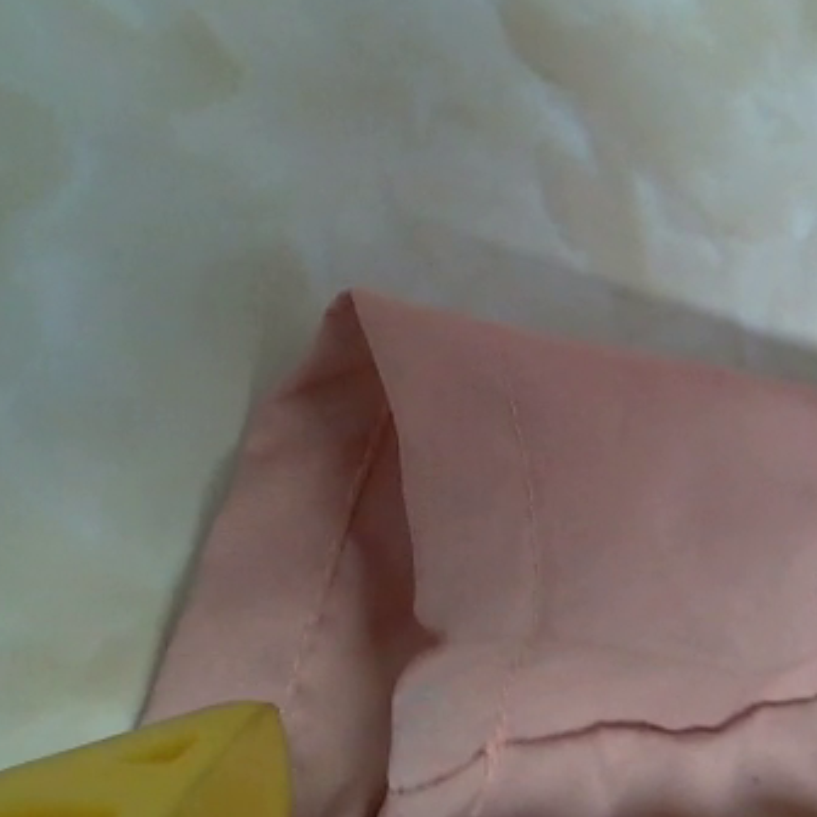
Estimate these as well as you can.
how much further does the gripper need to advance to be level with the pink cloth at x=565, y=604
Around 4.2 centimeters to go.
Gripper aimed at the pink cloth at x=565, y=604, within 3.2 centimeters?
yes
